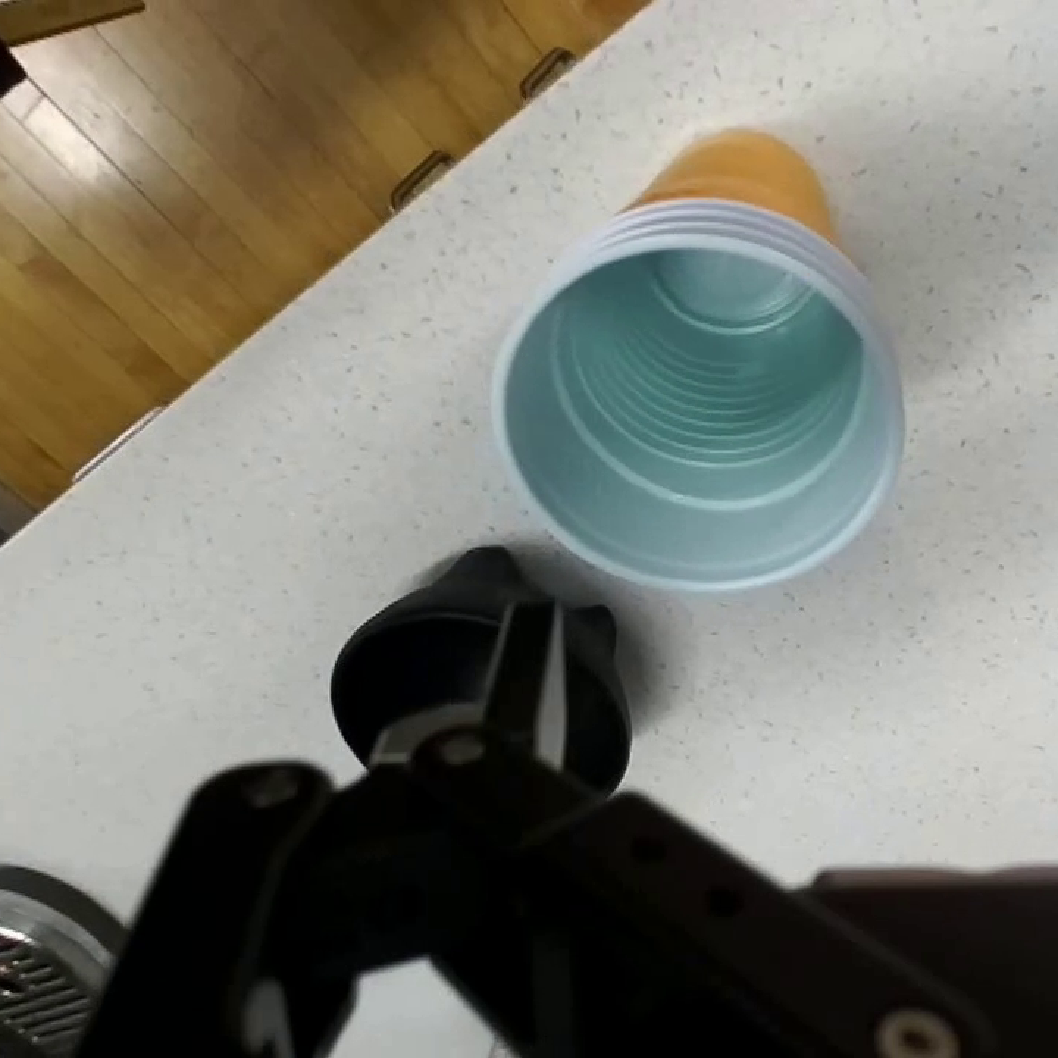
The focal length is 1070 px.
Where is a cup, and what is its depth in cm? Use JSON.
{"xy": [701, 428], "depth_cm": 31.0}
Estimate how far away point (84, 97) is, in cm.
128.3
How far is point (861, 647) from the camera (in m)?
0.451
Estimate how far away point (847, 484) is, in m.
0.264
